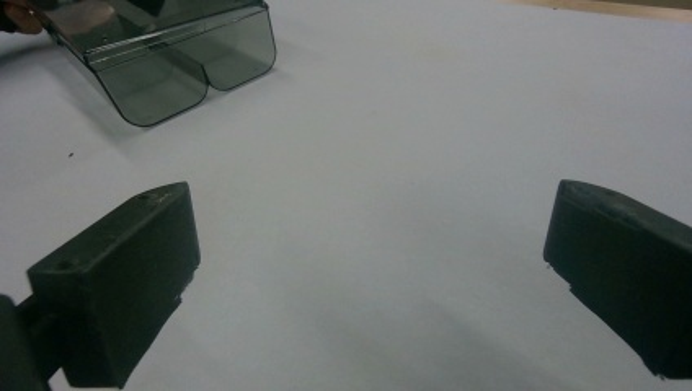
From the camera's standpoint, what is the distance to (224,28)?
0.245 metres

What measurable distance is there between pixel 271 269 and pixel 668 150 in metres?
0.206

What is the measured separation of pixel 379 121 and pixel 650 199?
0.141 meters

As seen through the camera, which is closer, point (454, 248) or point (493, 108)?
point (454, 248)

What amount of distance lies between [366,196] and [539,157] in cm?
9.4

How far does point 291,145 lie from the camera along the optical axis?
8.28 inches

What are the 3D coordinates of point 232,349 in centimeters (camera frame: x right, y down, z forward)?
(-4.0, 5.5, 12.5)

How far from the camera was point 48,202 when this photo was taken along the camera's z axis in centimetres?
19.0

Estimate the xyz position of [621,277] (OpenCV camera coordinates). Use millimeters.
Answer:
(54, 16, 70)

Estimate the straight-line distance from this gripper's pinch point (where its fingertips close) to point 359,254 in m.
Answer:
0.043

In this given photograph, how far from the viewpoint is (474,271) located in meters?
0.140

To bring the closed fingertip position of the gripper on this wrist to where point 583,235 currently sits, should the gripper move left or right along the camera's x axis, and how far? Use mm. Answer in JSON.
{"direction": "right", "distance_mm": 42}

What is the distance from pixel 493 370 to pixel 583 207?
0.067 metres

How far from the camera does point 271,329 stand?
130mm

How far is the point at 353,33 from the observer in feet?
1.072

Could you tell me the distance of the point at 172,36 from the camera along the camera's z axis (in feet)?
0.743

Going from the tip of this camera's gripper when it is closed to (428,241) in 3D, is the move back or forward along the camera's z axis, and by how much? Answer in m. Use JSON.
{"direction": "forward", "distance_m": 0.040}

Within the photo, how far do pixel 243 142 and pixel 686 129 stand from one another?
248mm

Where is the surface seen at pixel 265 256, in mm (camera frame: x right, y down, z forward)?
(-35, 27, 154)

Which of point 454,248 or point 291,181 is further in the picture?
point 291,181

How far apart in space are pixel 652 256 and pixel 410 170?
0.127 m

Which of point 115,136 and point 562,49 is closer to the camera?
point 115,136

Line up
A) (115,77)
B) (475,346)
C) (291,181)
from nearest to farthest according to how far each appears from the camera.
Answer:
(475,346), (291,181), (115,77)

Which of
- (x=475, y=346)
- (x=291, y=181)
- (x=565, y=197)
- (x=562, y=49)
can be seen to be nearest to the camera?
(x=565, y=197)

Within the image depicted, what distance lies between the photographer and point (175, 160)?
8.25 inches

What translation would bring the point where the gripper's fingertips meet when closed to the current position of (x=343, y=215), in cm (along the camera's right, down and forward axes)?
(-1.0, 0.3, 5.5)

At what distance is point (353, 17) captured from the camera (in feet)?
1.180
